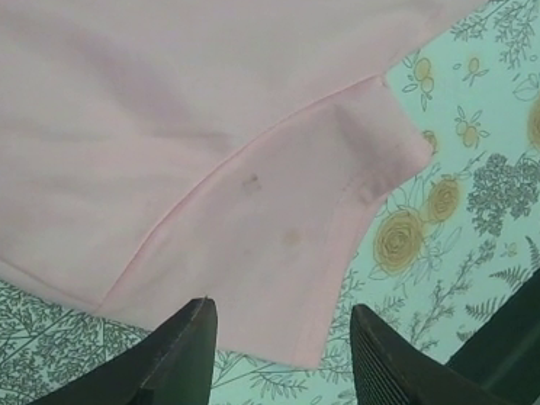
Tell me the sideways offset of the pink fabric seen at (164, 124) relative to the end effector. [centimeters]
5.0 centimetres to the left
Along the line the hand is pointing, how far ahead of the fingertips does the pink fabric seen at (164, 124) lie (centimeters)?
About 11.2 centimetres
